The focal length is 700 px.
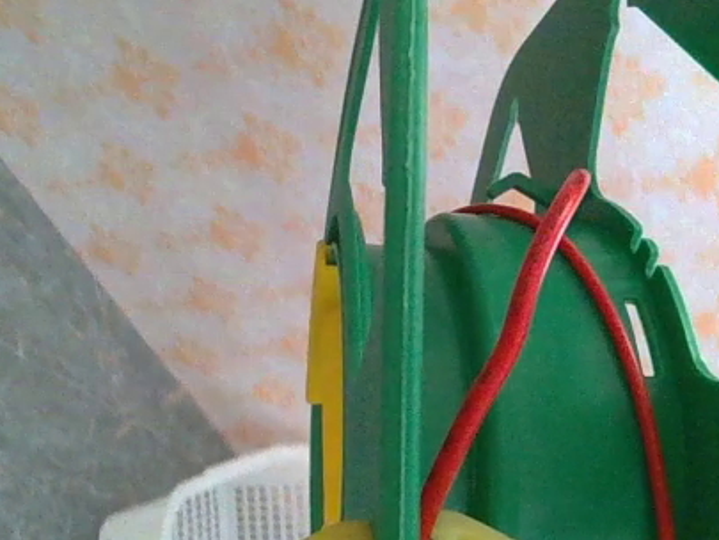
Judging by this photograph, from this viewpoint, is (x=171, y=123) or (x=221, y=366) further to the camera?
(x=221, y=366)

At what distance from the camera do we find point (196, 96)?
0.49 meters

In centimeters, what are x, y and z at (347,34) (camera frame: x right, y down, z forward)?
(-0.7, -14.5, 43.6)

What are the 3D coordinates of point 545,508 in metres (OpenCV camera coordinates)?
(0.033, 0.042, 0.119)

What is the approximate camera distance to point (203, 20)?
452 mm

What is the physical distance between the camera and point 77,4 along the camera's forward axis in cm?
46.5

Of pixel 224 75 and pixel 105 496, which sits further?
pixel 105 496

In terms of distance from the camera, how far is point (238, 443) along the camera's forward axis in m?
0.82

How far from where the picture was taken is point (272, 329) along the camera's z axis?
25.98 inches

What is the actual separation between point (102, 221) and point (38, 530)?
0.842 feet

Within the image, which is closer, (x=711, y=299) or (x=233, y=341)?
(x=711, y=299)

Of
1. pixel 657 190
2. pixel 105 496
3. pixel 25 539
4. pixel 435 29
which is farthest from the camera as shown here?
pixel 105 496

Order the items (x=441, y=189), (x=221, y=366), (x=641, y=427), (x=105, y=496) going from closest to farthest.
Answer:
(x=641, y=427)
(x=441, y=189)
(x=105, y=496)
(x=221, y=366)

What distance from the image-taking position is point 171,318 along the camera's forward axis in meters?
0.68

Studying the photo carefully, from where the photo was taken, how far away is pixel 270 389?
732mm

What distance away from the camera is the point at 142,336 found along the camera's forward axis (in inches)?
27.92

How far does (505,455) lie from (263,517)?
0.72 m

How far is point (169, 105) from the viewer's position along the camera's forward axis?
1.657ft

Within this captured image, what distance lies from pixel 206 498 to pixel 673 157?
58.4 cm

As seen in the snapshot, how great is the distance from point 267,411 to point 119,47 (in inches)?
16.43

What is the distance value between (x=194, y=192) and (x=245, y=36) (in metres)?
0.15

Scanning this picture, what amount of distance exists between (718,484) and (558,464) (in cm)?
2.9

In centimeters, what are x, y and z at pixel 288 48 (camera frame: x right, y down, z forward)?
(-4.5, -14.1, 45.2)
